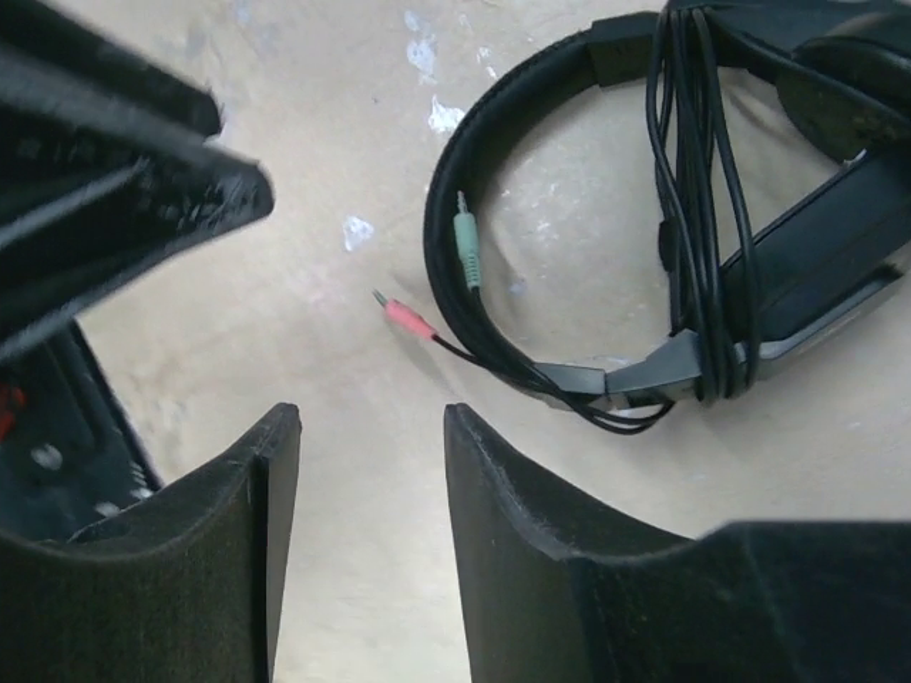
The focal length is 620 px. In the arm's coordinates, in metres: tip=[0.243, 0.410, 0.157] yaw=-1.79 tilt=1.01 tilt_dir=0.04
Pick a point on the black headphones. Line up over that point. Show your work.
Black headphones: at (861, 63)
Spot straight below the gripper: (494, 403)
Gap right in the picture: about 0.126 m
Gap up in the picture: about 0.104 m
Picture right, in the arm's axes = (cos(yaw), sin(yaw)) = (cos(-1.79), sin(-1.79)) = (-0.217, -0.976)
Picture up, in the arm's axes = (-sin(yaw), cos(yaw)) = (0.976, -0.217)
Move = gap right * picture right + gap up * picture up = 0.126 * (-0.217, -0.976) + 0.104 * (0.976, -0.217) = (0.074, -0.146) m
New position = tip + move = (0.243, 0.410) + (0.074, -0.146) = (0.317, 0.264) m
Length of the move = sqrt(0.074^2 + (-0.146)^2) = 0.164 m
Lined up already (within 0.02 m)? 0.164 >= 0.02, so no
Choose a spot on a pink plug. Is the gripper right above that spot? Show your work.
Pink plug: at (402, 313)
Spot straight below the gripper: (494, 403)
Gap right in the picture: about -0.041 m
Gap up in the picture: about 0.042 m
Picture right, in the arm's axes = (cos(yaw), sin(yaw)) = (cos(-1.79), sin(-1.79)) = (-0.217, -0.976)
Picture up, in the arm's axes = (-sin(yaw), cos(yaw)) = (0.976, -0.217)
Move = gap right * picture right + gap up * picture up = -0.041 * (-0.217, -0.976) + 0.042 * (0.976, -0.217) = (0.050, 0.031) m
New position = tip + move = (0.243, 0.410) + (0.050, 0.031) = (0.293, 0.441) m
Length of the move = sqrt(0.050^2 + 0.031^2) = 0.059 m
Lined up (within 0.02 m)? 0.059 >= 0.02, so no
